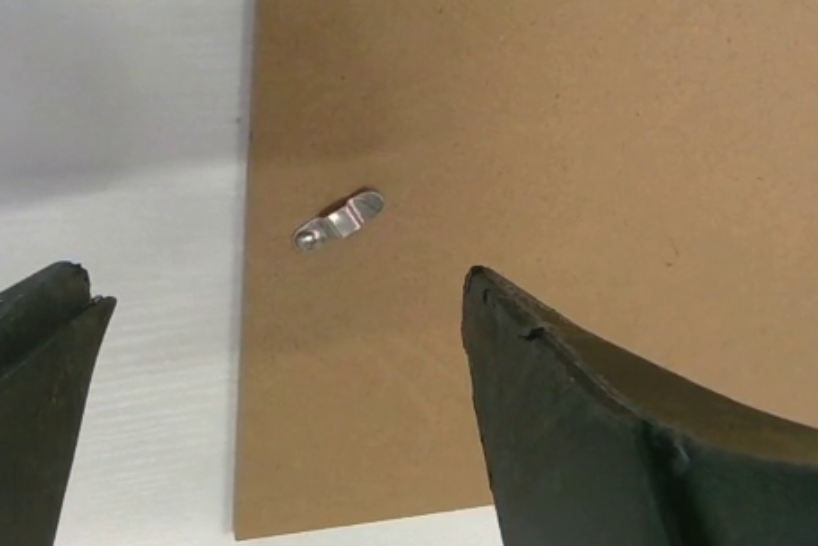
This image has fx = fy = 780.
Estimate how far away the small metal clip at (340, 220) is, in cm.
18.5
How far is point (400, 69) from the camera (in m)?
0.17
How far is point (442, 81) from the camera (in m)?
0.18
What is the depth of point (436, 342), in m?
0.21
